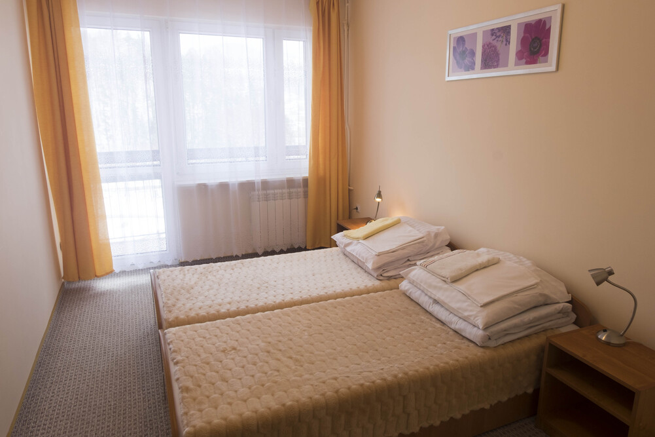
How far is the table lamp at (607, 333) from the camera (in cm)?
201.0
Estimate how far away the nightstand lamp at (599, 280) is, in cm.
201.0
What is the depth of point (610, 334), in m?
1.950
